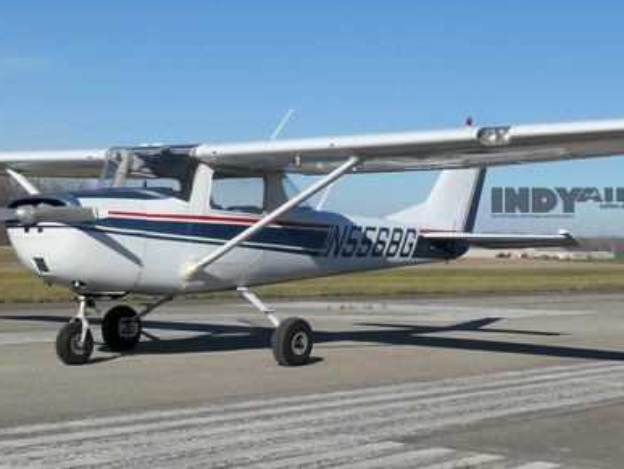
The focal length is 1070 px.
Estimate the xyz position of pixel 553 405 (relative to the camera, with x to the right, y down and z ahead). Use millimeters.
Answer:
(2294, 1620, 10114)

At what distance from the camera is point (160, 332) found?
706 inches

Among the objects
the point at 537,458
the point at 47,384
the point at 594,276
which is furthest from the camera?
the point at 594,276

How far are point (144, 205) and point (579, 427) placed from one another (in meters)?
6.16

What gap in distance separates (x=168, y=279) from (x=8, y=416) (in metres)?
4.41

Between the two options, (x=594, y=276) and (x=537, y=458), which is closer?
(x=537, y=458)

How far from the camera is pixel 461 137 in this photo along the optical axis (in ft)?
40.2

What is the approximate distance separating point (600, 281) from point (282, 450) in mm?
46580

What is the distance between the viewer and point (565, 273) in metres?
64.9

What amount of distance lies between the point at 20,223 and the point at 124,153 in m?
2.04

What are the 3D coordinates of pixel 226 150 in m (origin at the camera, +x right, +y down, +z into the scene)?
(-1.07, -1.05, 13.38)

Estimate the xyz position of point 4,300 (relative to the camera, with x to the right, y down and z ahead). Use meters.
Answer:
(-7.94, 1.70, 27.68)

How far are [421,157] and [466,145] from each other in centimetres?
134

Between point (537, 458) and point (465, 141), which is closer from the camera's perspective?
point (537, 458)

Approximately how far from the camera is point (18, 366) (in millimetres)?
12611

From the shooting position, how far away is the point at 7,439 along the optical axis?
7863mm

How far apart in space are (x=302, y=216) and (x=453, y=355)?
289 centimetres

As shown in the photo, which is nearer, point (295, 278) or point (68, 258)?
point (68, 258)

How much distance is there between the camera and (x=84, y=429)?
8.34 m

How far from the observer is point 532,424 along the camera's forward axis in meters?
8.93

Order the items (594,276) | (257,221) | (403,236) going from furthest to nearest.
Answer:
(594,276) > (403,236) > (257,221)

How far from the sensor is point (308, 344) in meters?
13.4

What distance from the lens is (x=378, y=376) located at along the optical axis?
40.7 ft
